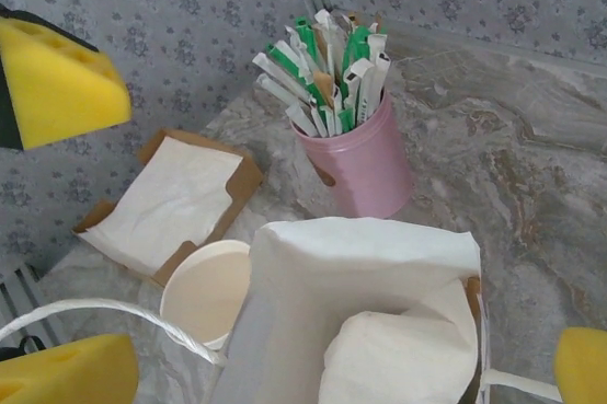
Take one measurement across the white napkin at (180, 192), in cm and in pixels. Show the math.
Physical size ~ 20.6 cm
Endpoints: (120, 262), (217, 151)
Size in pixels = sqrt((217 - 120)**2 + (262 - 151)**2) = 147 px
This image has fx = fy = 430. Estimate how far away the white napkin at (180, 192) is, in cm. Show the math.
Distance from the camera = focal length * physical size / size in pixels = 430 * 20.6 / 147 = 60.3 cm
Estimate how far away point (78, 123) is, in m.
0.188
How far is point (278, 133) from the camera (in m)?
0.690
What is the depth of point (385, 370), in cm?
23.5
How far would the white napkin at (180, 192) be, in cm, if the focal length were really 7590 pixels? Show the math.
Distance from the camera = focal length * physical size / size in pixels = 7590 * 20.6 / 147 = 1063.6 cm
